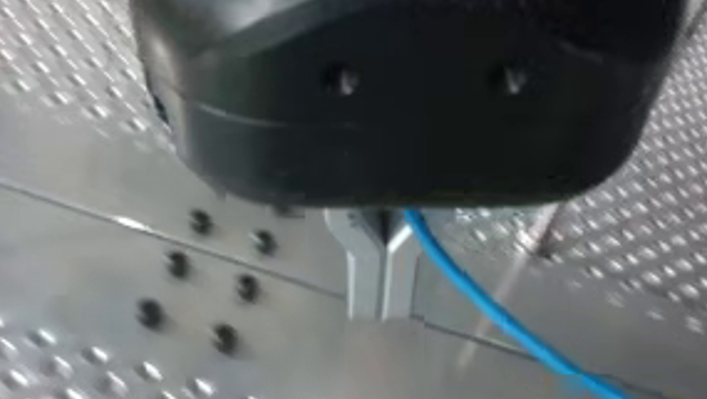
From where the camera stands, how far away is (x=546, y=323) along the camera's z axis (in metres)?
0.35

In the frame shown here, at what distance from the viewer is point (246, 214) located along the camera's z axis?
0.35 m

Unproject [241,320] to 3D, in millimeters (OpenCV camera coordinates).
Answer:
(-45, 49, 300)

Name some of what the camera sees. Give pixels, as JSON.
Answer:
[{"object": "blue cable", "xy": [584, 382]}]

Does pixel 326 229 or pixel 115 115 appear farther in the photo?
pixel 115 115

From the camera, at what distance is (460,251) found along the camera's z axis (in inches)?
14.53

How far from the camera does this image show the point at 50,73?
395 millimetres

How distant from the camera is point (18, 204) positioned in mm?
317

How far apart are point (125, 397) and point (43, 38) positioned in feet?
0.79

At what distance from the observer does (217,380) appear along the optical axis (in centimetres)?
27.4

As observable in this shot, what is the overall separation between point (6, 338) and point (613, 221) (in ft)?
1.02

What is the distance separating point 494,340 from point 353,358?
6.8 centimetres

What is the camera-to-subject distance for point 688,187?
0.47 metres

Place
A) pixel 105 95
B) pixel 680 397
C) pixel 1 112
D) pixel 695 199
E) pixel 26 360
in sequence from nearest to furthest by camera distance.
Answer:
pixel 26 360 → pixel 680 397 → pixel 1 112 → pixel 105 95 → pixel 695 199

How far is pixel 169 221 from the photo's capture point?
1.090 ft

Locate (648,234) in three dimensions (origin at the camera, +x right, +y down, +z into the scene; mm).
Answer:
(161, 19, 419)

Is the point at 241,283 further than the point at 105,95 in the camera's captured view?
No
